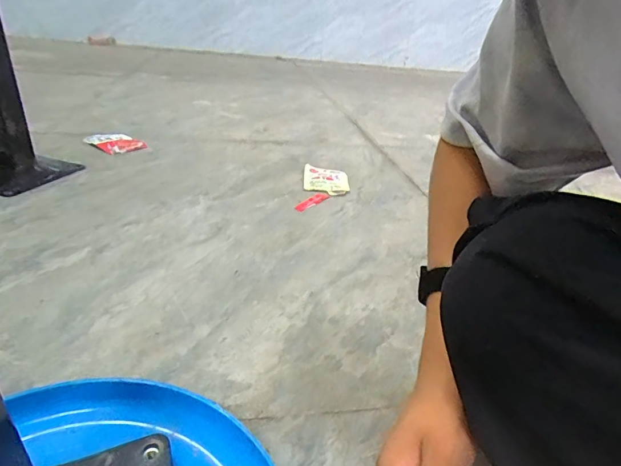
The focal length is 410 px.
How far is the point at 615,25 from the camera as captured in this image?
18.9 cm

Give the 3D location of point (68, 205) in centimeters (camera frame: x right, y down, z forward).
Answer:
(-38.0, -4.3, 64.8)

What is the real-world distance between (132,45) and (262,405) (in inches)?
106.32

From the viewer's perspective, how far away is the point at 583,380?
8.94 inches

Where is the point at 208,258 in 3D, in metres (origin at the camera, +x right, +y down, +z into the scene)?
(-0.135, 0.034, 0.548)

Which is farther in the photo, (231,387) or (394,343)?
(394,343)

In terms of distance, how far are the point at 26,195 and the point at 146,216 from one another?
20.6 centimetres

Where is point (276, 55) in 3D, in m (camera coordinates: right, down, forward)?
(-0.220, -1.152, 2.671)

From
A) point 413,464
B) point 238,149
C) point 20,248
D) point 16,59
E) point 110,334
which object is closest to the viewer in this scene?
point 413,464

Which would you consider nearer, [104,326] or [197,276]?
[104,326]

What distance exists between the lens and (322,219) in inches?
26.72

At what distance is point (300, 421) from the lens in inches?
13.64

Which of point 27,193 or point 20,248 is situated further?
point 27,193

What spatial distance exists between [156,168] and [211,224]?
264 mm

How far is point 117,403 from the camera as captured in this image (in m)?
0.32

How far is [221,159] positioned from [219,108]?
1.423 ft

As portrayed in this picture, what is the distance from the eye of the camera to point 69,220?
607 mm

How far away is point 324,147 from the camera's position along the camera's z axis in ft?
3.45

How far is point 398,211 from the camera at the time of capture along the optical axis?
732mm

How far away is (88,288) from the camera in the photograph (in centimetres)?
47.1

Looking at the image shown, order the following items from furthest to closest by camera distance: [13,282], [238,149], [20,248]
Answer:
[238,149] → [20,248] → [13,282]

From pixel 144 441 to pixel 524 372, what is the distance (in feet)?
0.84

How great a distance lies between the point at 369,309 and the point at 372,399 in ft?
0.42
